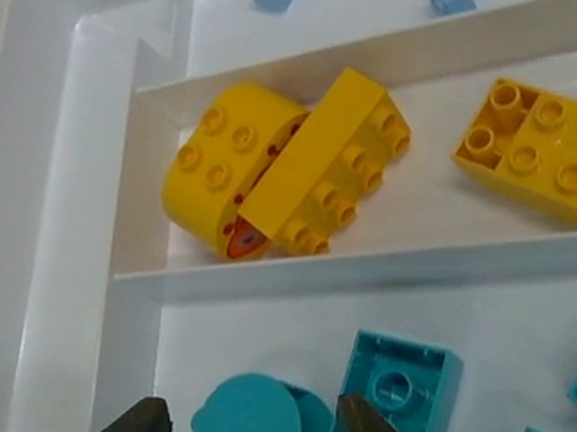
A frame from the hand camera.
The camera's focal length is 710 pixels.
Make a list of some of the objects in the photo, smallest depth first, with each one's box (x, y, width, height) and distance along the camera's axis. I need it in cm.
yellow toy brick: [239, 70, 172, 185]; 23.9 cm
yellow rounded toy block: [163, 82, 146, 179]; 24.4 cm

